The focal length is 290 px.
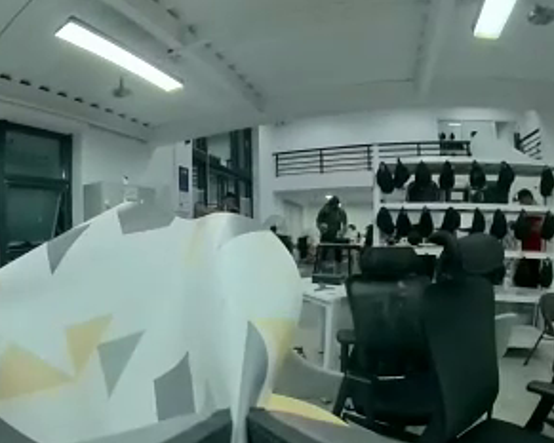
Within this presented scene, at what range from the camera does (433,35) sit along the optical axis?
2.049 m

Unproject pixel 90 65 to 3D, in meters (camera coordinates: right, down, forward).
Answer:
(-1.739, -1.586, 2.349)

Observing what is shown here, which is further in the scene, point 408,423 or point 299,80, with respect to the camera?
point 299,80

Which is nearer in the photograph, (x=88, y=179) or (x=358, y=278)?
(x=358, y=278)

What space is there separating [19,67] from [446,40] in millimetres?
3896

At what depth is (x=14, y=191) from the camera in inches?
100.44

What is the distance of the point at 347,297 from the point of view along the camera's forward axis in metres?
1.643

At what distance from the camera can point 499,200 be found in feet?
7.852

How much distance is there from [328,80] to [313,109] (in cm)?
42.0

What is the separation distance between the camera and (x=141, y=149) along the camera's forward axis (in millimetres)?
4124

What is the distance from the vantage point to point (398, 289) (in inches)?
62.67

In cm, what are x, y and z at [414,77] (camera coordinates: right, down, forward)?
(154.2, -164.2, 305.0)

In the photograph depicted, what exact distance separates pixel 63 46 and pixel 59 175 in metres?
1.776

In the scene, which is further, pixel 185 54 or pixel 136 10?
pixel 185 54

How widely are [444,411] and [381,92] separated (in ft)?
11.082

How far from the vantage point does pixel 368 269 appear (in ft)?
5.445

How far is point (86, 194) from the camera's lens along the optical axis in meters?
3.077

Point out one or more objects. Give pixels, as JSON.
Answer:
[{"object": "tablecloth", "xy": [138, 314]}]
